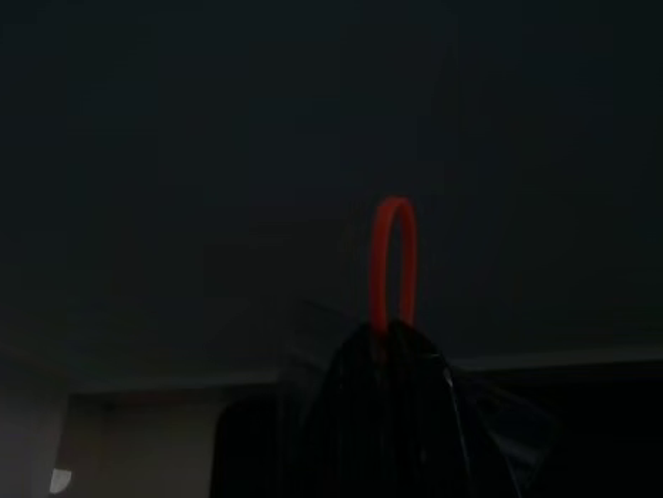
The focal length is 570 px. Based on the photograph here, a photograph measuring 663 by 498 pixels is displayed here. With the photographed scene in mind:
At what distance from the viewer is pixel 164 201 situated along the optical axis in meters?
0.301

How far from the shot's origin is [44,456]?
67.3 centimetres

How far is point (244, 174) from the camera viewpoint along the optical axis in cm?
27.6

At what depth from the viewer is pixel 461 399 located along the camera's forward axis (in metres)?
0.084

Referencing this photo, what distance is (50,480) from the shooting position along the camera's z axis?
0.676 m

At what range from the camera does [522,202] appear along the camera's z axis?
29.4 cm
